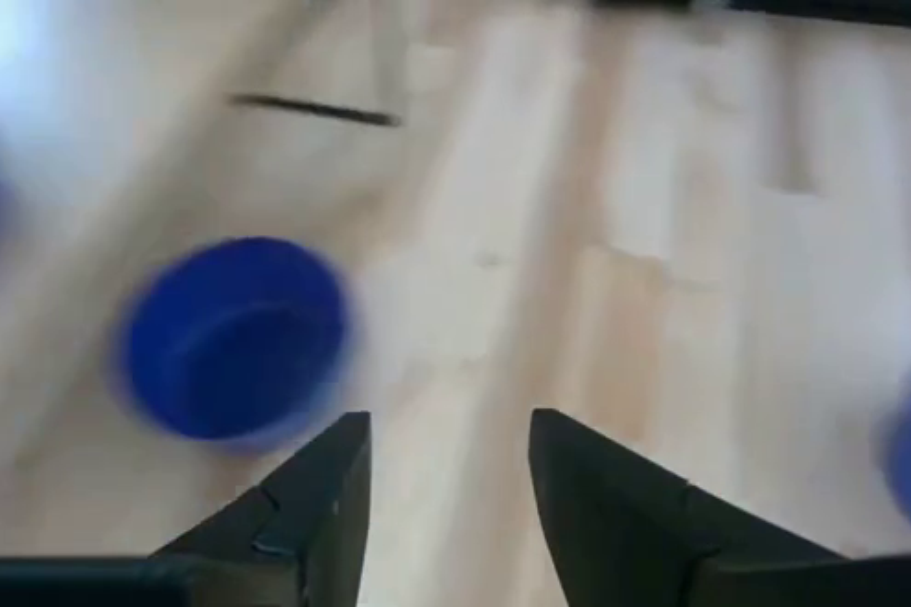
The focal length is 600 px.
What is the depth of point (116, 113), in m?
0.48
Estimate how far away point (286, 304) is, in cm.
35.4
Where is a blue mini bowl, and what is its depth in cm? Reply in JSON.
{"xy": [236, 339], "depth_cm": 34.9}
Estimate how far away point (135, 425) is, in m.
0.32
